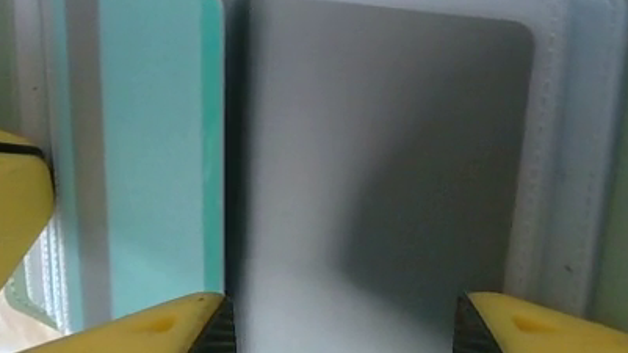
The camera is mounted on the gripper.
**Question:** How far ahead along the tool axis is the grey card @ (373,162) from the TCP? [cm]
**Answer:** 2.1 cm

